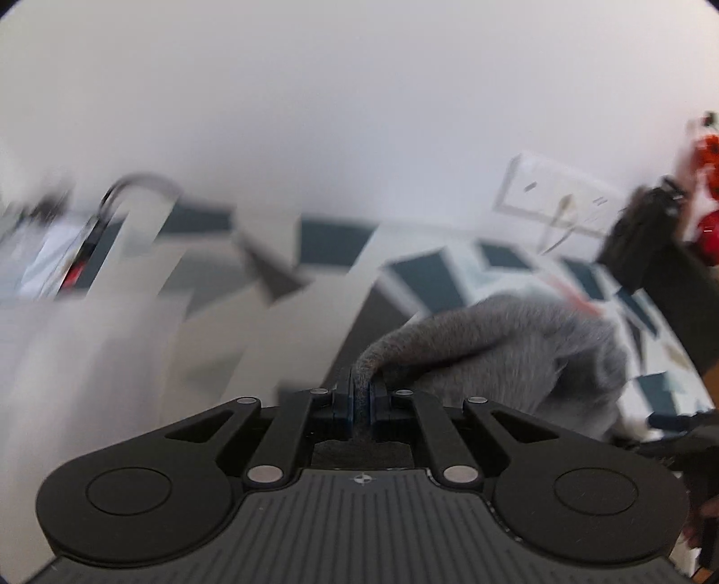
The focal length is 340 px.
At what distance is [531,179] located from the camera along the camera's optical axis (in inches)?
18.45

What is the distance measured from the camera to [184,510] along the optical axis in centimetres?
4.5

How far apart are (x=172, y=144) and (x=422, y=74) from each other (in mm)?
351

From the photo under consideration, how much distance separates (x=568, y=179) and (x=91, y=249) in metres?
0.748

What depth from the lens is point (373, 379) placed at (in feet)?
0.415

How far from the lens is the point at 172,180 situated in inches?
16.14

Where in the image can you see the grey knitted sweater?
(517, 355)

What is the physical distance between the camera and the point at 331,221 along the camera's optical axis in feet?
1.578

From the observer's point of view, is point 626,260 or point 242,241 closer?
point 242,241

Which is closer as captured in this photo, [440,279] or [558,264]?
[440,279]

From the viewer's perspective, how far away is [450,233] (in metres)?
0.526

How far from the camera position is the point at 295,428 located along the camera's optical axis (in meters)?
0.079

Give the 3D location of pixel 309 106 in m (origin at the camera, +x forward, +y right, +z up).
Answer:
(0.377, -0.066, 0.246)

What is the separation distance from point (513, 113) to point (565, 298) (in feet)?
0.967

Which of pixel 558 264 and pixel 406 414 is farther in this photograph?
pixel 558 264

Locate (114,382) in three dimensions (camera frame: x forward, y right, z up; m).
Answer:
(0.228, -0.216, -0.075)

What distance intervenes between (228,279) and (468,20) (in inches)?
17.41

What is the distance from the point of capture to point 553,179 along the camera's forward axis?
46.8 centimetres
